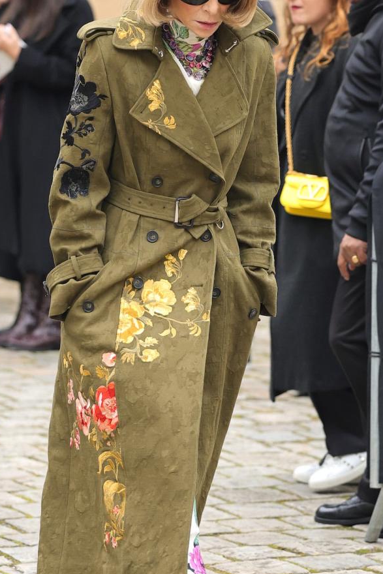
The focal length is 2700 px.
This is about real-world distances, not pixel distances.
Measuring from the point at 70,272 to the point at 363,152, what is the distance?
289 cm

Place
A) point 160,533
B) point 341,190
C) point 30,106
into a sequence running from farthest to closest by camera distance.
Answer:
point 30,106 > point 341,190 > point 160,533

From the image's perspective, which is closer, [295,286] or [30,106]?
[295,286]

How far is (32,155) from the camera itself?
1517 centimetres

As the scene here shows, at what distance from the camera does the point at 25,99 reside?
15.2 meters

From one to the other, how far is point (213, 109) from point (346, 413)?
3883 millimetres

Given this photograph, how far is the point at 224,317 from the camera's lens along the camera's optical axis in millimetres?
6829

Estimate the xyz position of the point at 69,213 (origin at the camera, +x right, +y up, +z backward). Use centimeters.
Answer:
(-30, 18, -663)

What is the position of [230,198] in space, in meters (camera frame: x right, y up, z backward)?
(0.10, 0.23, -7.14)

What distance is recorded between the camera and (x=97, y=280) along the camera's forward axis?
261 inches

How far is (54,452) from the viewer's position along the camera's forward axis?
269 inches

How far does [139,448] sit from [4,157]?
895 cm

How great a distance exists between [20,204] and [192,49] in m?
8.64

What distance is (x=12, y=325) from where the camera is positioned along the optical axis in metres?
15.7

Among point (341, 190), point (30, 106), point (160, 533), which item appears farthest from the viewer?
point (30, 106)

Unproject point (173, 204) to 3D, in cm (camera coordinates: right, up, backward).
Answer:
(-4, 21, -671)

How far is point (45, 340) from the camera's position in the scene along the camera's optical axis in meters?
15.3

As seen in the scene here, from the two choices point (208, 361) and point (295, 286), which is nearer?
point (208, 361)

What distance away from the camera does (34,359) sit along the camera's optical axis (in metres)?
14.8

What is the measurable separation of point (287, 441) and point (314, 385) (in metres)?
1.52

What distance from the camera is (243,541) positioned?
912 cm

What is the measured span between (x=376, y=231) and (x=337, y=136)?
30.6 inches

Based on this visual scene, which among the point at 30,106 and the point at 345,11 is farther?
the point at 30,106
